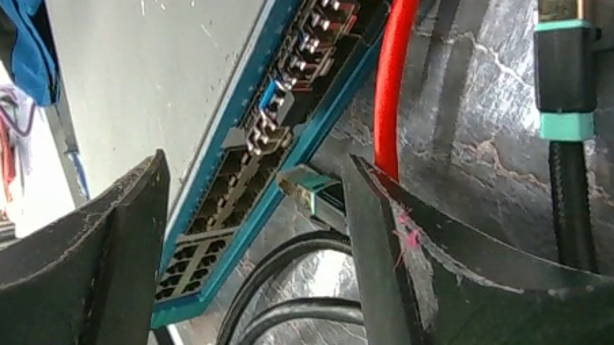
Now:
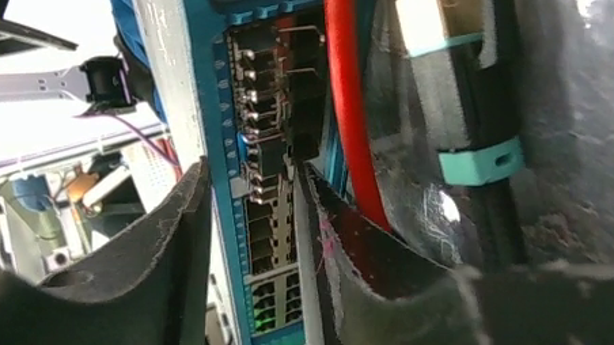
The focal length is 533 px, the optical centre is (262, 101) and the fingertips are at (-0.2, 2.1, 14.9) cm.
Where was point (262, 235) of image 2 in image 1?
[216, 193]
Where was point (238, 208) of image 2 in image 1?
[217, 159]
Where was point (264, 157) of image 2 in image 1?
[292, 106]
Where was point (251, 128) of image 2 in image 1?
[290, 77]
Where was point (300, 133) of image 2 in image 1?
[317, 96]
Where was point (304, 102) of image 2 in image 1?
[336, 65]
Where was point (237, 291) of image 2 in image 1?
[166, 248]
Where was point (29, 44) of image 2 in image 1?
out of view
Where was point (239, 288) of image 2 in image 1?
[169, 246]
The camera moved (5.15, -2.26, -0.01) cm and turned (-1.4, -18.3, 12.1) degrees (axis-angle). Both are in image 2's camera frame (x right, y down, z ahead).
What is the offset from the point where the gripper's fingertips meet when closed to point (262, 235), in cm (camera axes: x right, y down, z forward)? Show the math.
Match in image 1: (216, 193)
Lens distortion: small
With the camera's turn undone = (216, 193) rotated by (1.4, 18.3, -12.1) degrees = (407, 172)
Shift in x = 407 - 262 = 145 px
Pixels from centre = 407 - 262 = 145 px
Depth = (focal length * move right - pixels from centre * move ahead) / shift = (533 * 5.15 - 145 * (-0.01)) / 145 = (2744.95 - (-1.45)) / 145 = 2746.4 / 145 = 18.9 cm
Right of the camera = (x - centre x) * depth / focal length = (262 - 262) * 18.9 / 533 = 0.0 cm
Down from the camera = (y - centre y) * depth / focal length = (235 - 101) * 18.9 / 533 = 4.8 cm
Offset = (right, down, depth) - fingertips = (0.0, 4.8, 18.9) - (-0.2, 2.1, 14.9) = (0.2, 2.7, 4.0) cm
If I closed now, would that point be between the fingertips? no
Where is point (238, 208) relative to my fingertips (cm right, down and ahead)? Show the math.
Match in image 1: (217, 159)
Lens distortion: small
With the camera's turn undone = (217, 159) rotated by (1.4, 18.3, -12.1) degrees = (401, 137)
Shift in x = 401 - 238 = 163 px
Pixels from centre = 401 - 262 = 139 px
Depth = (focal length * move right - pixels from centre * move ahead) / shift = (533 * 5.15 - 139 * (-0.01)) / 163 = (2744.95 - (-1.39)) / 163 = 2746.34 / 163 = 16.8 cm
Right of the camera = (x - centre x) * depth / focal length = (238 - 262) * 16.8 / 533 = -0.8 cm
Down from the camera = (y - centre y) * depth / focal length = (208 - 101) * 16.8 / 533 = 3.4 cm
Offset = (right, down, depth) - fingertips = (-0.8, 3.4, 16.8) - (-0.2, 2.1, 14.9) = (-0.6, 1.3, 1.9) cm
If I closed now, would that point be between the fingertips? no
